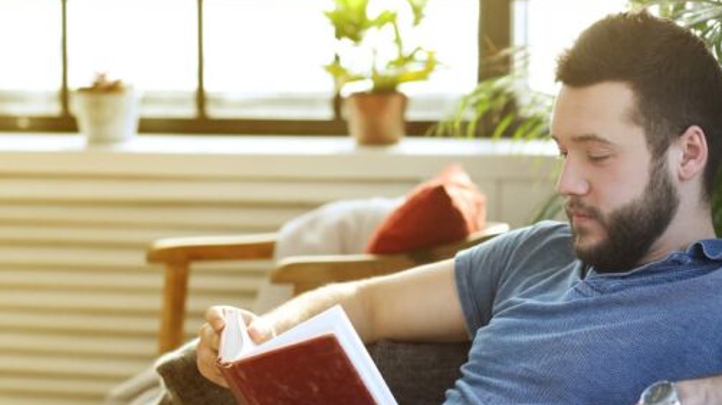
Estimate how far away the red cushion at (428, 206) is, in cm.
282.6
